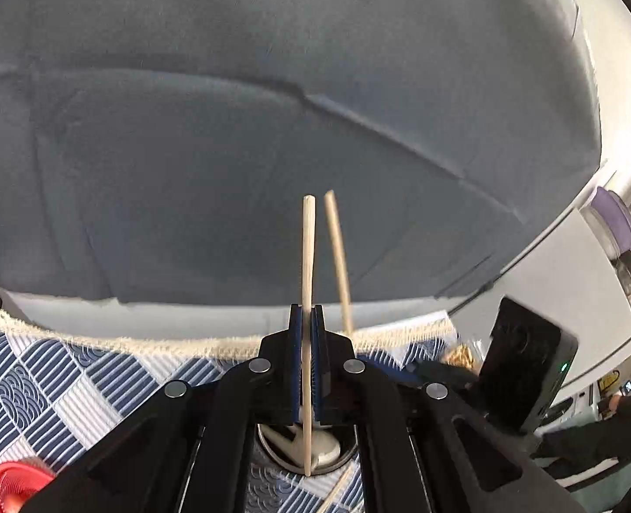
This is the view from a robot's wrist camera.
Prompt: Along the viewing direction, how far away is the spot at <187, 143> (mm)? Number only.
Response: 156

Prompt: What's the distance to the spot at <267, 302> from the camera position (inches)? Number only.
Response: 15.7

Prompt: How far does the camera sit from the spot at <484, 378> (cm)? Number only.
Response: 17.9

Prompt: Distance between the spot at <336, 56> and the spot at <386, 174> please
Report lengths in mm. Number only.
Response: 123

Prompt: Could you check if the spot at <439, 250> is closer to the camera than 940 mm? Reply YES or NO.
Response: YES

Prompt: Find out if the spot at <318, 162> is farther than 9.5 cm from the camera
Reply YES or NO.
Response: YES

